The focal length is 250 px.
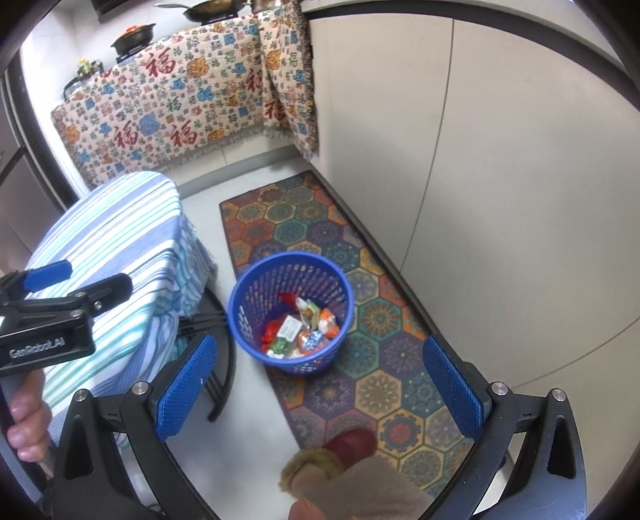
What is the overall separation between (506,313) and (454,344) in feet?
0.714

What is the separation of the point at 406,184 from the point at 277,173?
0.856 metres

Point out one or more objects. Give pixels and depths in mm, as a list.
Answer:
- cabinet (500, 160): 246 mm
- floor (256, 403): 597 mm

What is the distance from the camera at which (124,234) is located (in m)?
0.338

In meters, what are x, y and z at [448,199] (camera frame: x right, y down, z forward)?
(0.233, -0.116, 0.387)

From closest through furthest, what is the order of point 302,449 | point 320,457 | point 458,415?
point 458,415 < point 320,457 < point 302,449

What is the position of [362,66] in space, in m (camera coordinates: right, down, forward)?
(0.099, -0.438, 0.408)

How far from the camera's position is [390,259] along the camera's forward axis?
28.65 inches

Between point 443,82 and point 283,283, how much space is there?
556mm

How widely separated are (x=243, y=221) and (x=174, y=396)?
3.235ft

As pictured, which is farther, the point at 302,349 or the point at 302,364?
the point at 302,349

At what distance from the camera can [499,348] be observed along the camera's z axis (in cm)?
36.6

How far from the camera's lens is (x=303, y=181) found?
1127 mm

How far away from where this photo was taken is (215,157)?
1033 mm

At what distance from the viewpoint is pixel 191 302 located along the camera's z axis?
46.0 centimetres

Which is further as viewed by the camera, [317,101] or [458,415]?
[317,101]

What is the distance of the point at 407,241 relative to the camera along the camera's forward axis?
1.894ft

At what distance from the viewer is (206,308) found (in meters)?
0.740
